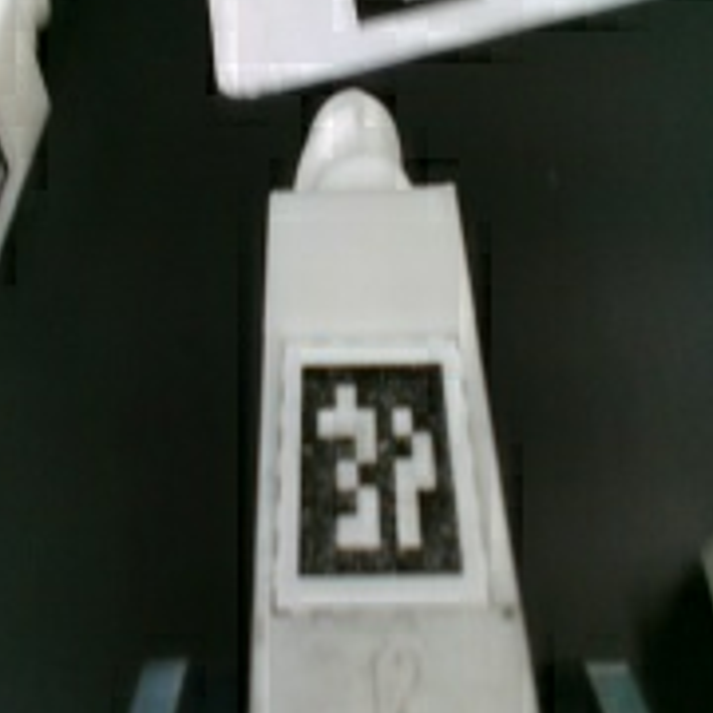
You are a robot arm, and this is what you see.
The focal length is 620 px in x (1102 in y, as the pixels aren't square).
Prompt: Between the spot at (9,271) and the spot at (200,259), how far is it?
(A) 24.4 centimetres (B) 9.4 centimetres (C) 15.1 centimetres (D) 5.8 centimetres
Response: (D) 5.8 centimetres

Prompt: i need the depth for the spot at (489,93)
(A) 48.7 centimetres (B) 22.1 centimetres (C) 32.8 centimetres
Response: (B) 22.1 centimetres

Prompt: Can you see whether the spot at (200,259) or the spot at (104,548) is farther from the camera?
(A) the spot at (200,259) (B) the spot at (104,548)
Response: (A) the spot at (200,259)

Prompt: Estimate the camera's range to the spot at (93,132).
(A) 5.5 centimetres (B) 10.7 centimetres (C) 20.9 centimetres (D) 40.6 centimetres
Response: (C) 20.9 centimetres

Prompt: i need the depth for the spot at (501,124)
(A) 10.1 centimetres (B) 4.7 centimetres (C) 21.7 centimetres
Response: (C) 21.7 centimetres

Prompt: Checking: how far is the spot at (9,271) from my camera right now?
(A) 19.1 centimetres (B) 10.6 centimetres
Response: (A) 19.1 centimetres

